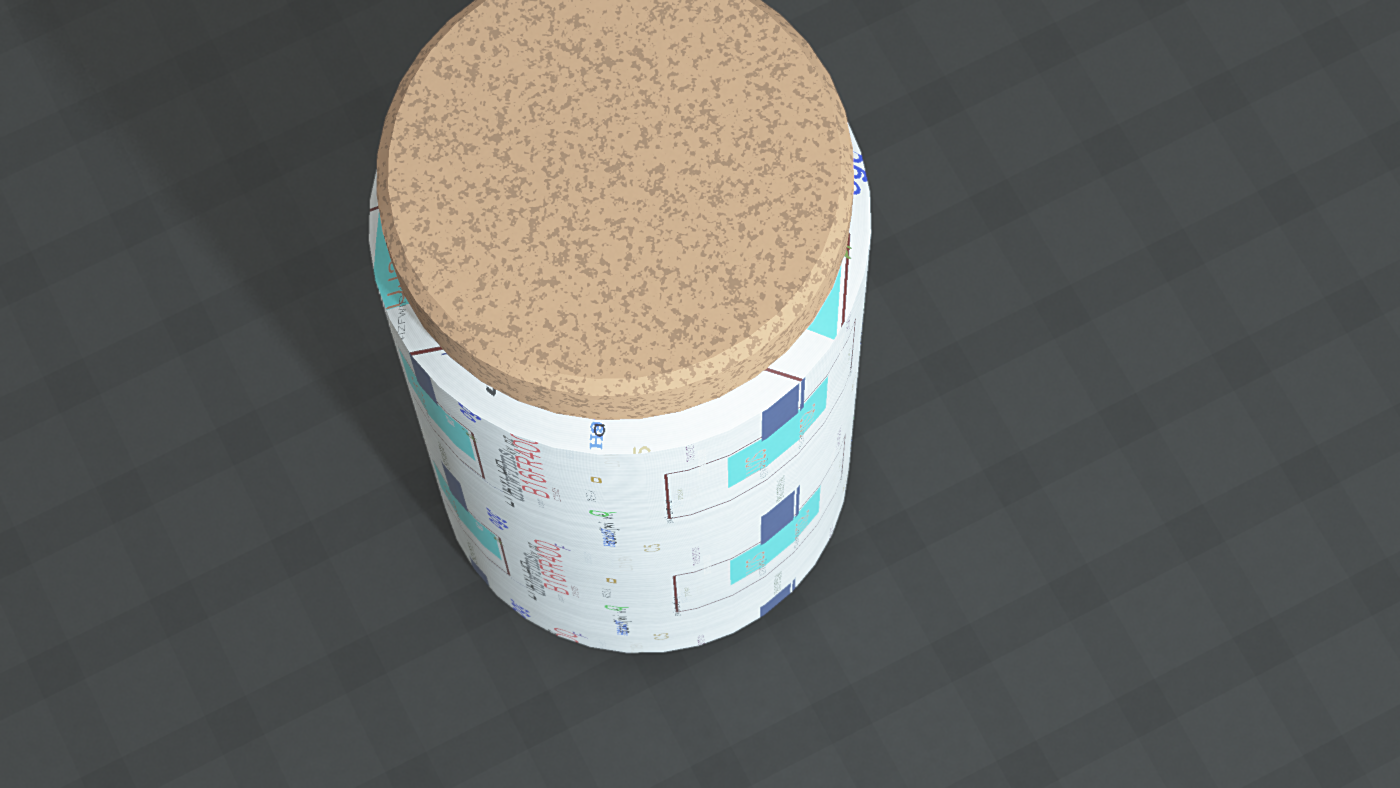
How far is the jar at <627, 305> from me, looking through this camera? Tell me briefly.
Somewhere near 47.0 cm.
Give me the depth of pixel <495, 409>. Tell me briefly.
Looks like 48.5 cm.
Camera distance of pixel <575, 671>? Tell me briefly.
Maybe 60.1 cm.
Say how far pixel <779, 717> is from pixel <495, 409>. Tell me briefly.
Roughly 13.6 cm in a straight line.
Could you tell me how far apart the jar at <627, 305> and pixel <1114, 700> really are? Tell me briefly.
Around 17.2 cm.
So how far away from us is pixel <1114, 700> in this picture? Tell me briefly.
Pixel <1114, 700> sits about 59.8 cm away.
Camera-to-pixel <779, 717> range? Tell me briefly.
Maybe 59.8 cm.
